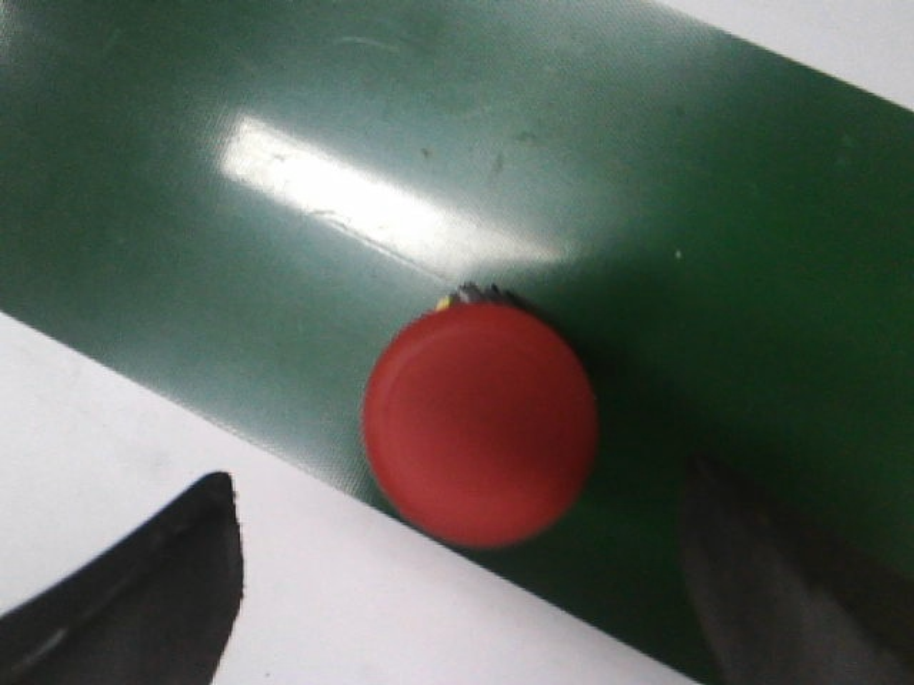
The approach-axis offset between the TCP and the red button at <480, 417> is 17 millimeters.
